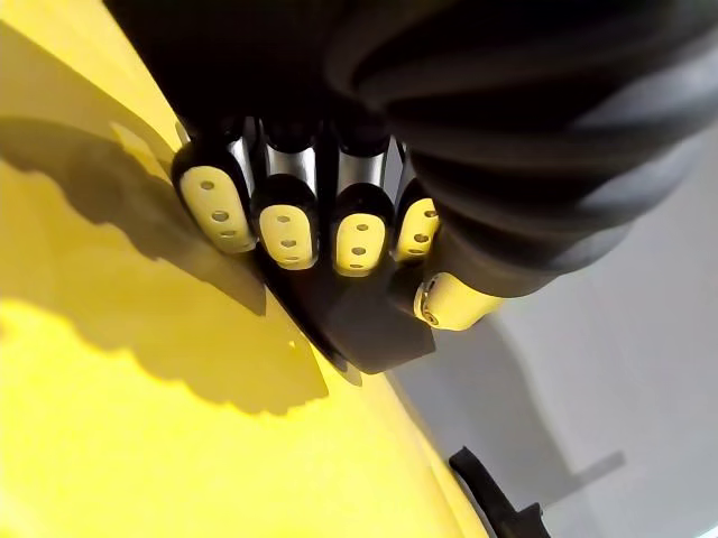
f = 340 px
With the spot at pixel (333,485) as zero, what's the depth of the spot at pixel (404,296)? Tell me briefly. The extra depth of the spot at pixel (404,296) over the spot at pixel (333,485) is 3.5cm.
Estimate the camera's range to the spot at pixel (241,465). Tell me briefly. The spot at pixel (241,465) has a depth from the camera of 6.4cm.
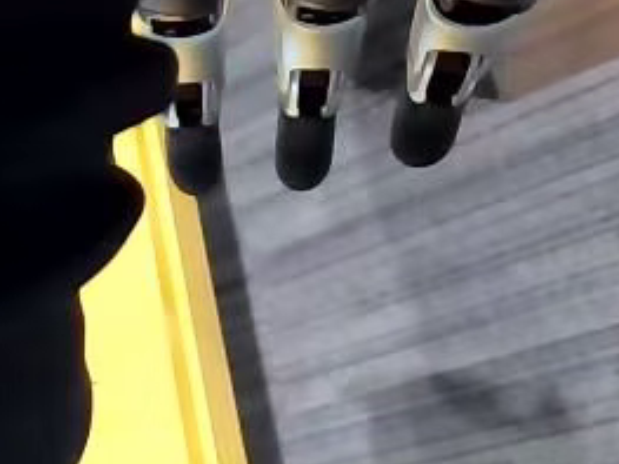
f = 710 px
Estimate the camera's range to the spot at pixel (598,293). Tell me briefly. The spot at pixel (598,293) has a depth from the camera of 61.3cm.
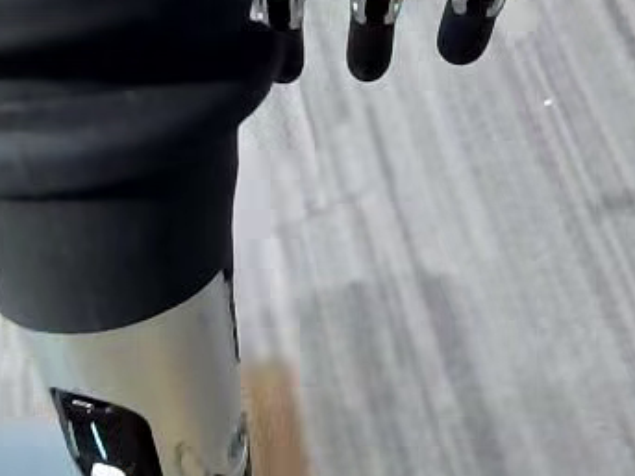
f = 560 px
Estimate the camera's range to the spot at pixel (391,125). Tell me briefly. The spot at pixel (391,125) has a depth from the camera of 68.1cm.
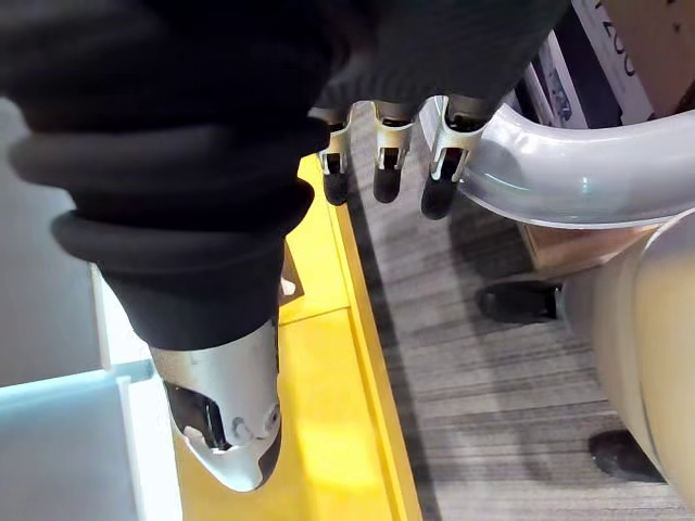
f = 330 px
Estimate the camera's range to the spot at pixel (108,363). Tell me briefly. The spot at pixel (108,363) has a depth from the camera of 90.7cm.
